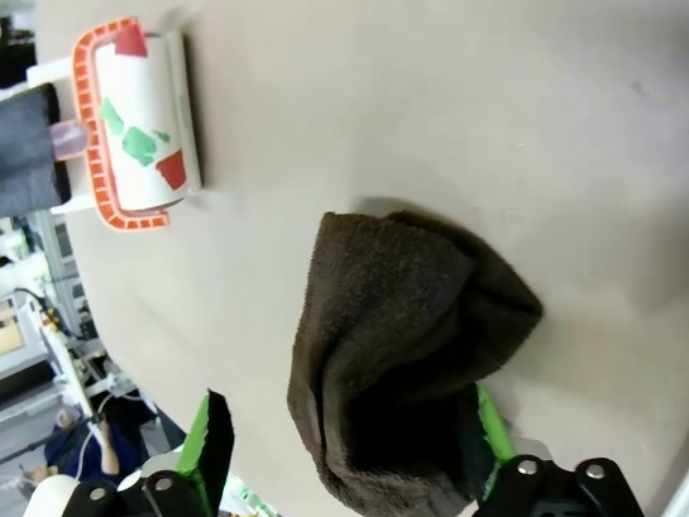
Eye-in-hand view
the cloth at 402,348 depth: 6.4 in.
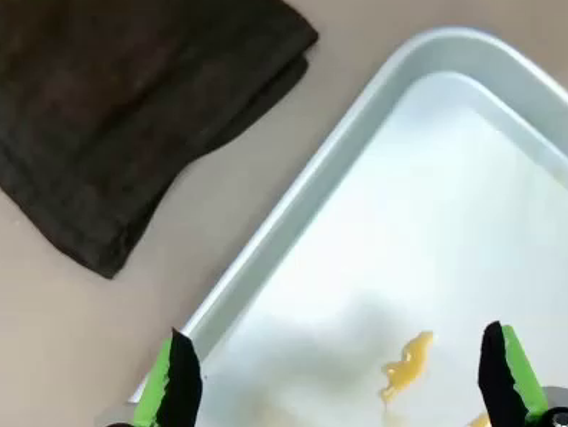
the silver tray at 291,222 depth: 9.4 in.
